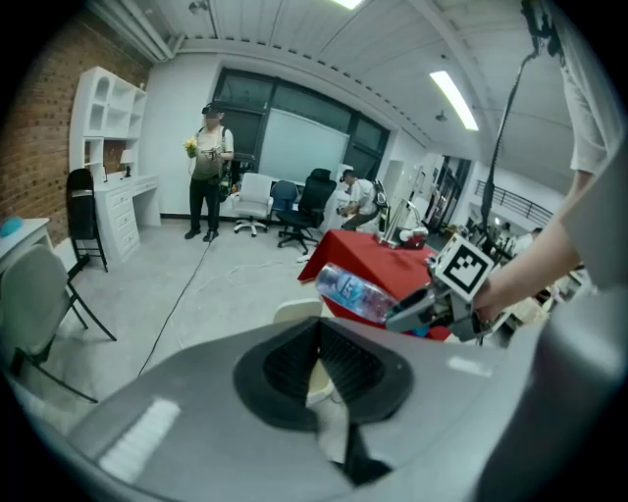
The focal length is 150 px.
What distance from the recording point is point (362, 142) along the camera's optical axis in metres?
2.77

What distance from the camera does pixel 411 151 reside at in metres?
2.91

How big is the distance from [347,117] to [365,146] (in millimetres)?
729

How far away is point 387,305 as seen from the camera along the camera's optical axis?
0.25 m

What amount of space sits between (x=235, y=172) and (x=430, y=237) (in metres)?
5.60

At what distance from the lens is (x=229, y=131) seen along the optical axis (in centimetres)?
123.8

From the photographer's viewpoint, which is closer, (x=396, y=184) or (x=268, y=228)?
(x=268, y=228)

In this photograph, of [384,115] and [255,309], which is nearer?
[255,309]

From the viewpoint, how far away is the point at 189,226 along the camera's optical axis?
1.78 metres

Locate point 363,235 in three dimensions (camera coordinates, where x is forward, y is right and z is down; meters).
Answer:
(0.743, 0.250, -0.051)

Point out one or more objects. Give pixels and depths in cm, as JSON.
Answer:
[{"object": "bottle", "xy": [353, 293], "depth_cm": 25.9}]

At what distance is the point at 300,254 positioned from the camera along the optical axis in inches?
75.89

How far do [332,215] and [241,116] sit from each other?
2.29 m

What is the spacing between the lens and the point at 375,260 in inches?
20.10

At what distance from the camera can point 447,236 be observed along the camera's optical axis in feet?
16.58

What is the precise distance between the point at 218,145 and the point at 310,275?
5.277 feet

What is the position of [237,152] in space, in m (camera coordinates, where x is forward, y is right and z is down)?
(2.069, -1.292, -1.563)

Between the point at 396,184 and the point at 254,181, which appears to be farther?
the point at 396,184
